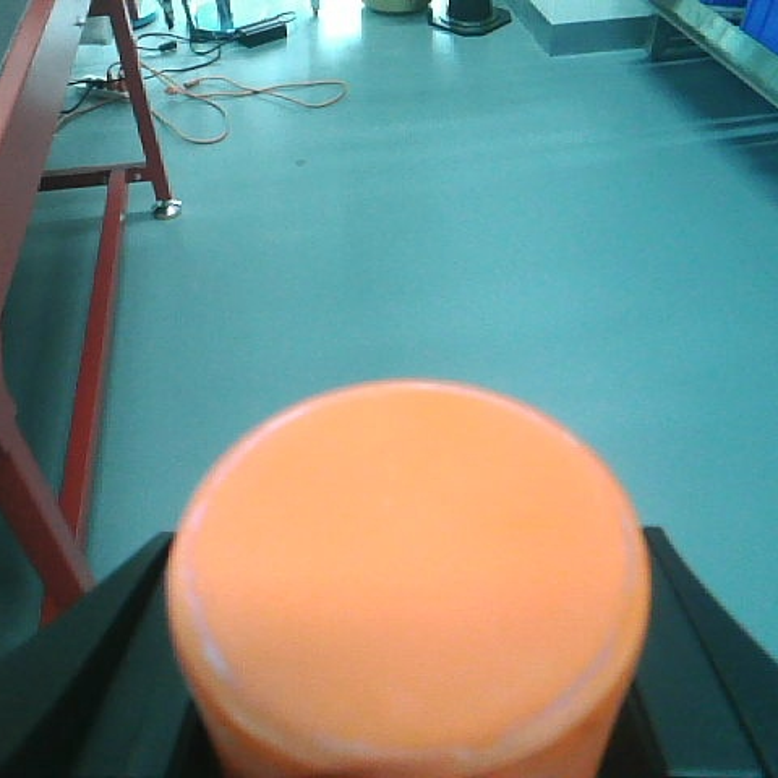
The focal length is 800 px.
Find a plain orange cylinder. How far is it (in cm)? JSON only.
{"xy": [409, 568], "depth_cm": 8.1}
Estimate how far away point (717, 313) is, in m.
1.745
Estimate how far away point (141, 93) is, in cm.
195.3
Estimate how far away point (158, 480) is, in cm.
149.2
